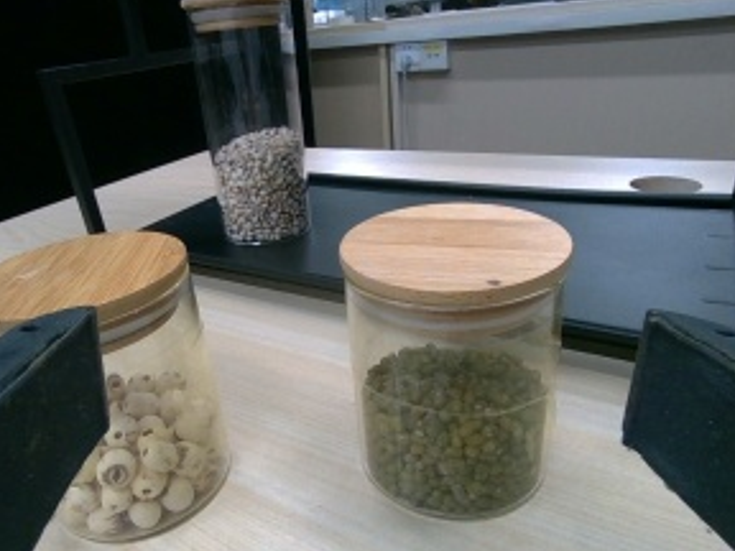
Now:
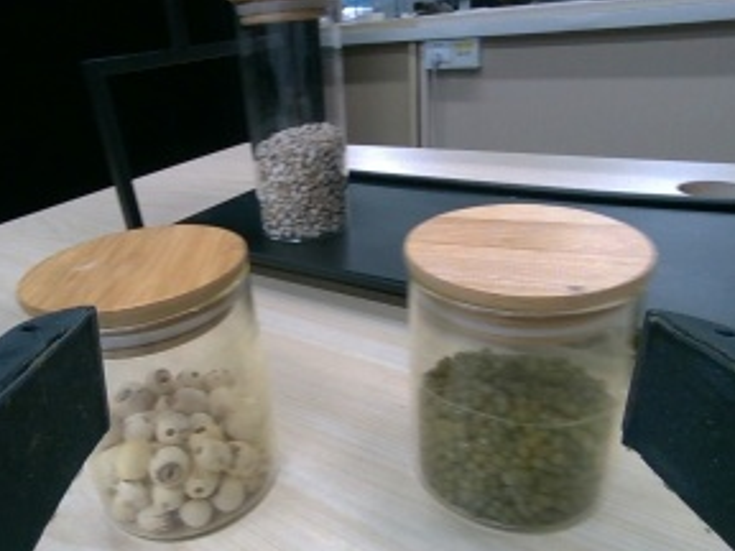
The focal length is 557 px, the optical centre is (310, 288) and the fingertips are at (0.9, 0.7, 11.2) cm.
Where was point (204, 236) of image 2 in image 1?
[147, 242]
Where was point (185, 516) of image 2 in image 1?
[134, 517]
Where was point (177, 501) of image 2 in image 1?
[125, 502]
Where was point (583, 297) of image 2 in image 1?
[502, 290]
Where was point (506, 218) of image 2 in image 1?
[439, 216]
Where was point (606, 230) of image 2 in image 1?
[531, 226]
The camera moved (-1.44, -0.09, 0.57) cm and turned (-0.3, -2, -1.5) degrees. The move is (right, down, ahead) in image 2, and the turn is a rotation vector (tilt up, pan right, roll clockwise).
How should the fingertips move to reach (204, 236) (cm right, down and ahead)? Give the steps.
Same point in image 1: (147, 242)
Lens distortion: small
With the camera's turn undone = (147, 242) rotated by (0.3, 2, 1.5) degrees = (169, 236)
Parallax in x = 169 - 204 = -35 px
Pixels from centre = 169 - 310 = -141 px
Depth = (focal length * move right - pixels from centre * move ahead) / parallax = (557 * (-1.44) - (-141) * 0.57) / (-35) = (-802.08 - (-80.37)) / (-35) = -721.71 / (-35) = 20.6 cm
Right of the camera = (x - centre x) * depth / focal length = (204 - 310) * 20.6 / 557 = -3.9 cm
Down from the camera = (y - centre y) * depth / focal length = (236 - 288) * 20.6 / 557 = -1.9 cm
Offset = (right, down, depth) - fingertips = (-3.9, -1.9, 20.6) - (0.9, 0.7, 11.2) = (-4.8, -2.6, 9.4) cm
Is that point where the fingertips would close? no
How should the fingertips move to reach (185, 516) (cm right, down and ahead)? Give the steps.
Same point in image 1: (134, 517)
Lens distortion: small
With the camera's turn undone = (134, 517) rotated by (0.3, 2, 1.5) degrees = (150, 507)
Parallax in x = 150 - 185 = -35 px
Pixels from centre = 150 - 310 = -160 px
Depth = (focal length * move right - pixels from centre * move ahead) / parallax = (557 * (-1.44) - (-160) * 0.57) / (-35) = (-802.08 - (-91.2)) / (-35) = -710.88 / (-35) = 20.3 cm
Right of the camera = (x - centre x) * depth / focal length = (185 - 310) * 20.3 / 557 = -4.6 cm
Down from the camera = (y - centre y) * depth / focal length = (516 - 288) * 20.3 / 557 = 8.3 cm
Offset = (right, down, depth) - fingertips = (-4.6, 8.3, 20.3) - (0.9, 0.7, 11.2) = (-5.5, 7.6, 9.1) cm
Is that point where the fingertips would close? no
